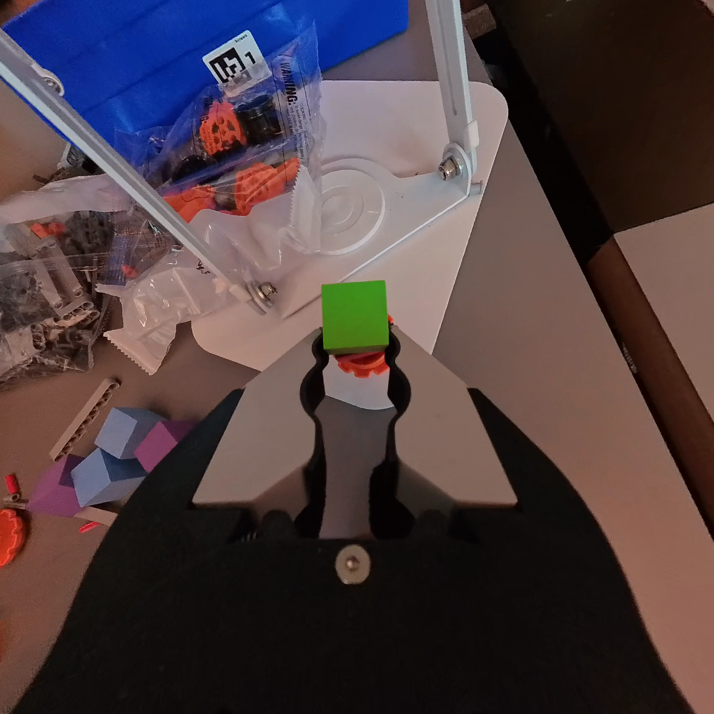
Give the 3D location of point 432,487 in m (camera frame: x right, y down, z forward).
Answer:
(0.017, 0.029, 0.066)

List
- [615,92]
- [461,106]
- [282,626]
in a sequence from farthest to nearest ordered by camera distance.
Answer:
[615,92], [461,106], [282,626]

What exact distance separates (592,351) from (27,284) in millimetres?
411

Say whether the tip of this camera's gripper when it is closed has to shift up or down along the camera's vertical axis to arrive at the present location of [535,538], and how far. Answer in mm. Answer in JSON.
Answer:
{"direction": "down", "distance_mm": 49}

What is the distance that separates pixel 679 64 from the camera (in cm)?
17.0

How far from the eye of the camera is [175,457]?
7.1cm

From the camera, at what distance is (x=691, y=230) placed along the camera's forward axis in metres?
0.150

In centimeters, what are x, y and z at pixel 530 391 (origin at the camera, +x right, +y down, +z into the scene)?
(8.9, 1.8, 15.3)

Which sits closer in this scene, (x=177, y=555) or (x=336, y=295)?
(x=177, y=555)

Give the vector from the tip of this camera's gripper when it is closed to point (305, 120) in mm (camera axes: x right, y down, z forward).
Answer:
(-35, -145, 50)

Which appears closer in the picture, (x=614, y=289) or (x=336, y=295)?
(x=336, y=295)

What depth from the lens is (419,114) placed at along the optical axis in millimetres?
205

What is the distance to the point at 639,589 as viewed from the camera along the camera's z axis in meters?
0.125

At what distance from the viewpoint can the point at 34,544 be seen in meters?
0.214

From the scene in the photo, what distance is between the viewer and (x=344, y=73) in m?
0.238

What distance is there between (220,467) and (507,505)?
0.063 meters

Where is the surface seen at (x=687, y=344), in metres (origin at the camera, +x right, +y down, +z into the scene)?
(0.154, -0.006, 0.140)

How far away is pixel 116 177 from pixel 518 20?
0.275m

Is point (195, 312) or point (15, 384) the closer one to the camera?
point (195, 312)

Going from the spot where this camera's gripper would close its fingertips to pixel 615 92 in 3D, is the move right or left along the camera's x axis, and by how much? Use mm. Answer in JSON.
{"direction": "right", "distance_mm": 152}

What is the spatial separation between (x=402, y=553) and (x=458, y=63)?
182 mm

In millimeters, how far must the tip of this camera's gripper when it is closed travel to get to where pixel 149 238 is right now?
191

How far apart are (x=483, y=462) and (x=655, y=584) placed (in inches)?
5.07

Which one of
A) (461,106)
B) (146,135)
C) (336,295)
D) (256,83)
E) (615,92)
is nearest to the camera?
(336,295)

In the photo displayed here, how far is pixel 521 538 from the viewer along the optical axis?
0.057m

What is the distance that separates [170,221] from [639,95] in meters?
0.264

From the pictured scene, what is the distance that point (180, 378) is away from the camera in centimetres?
21.4
